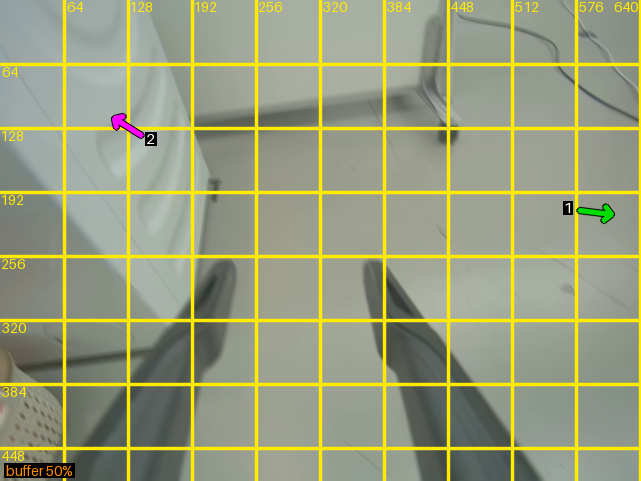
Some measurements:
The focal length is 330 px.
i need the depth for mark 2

361 millimetres

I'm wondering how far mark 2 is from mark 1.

823 millimetres

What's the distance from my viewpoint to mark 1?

644 millimetres

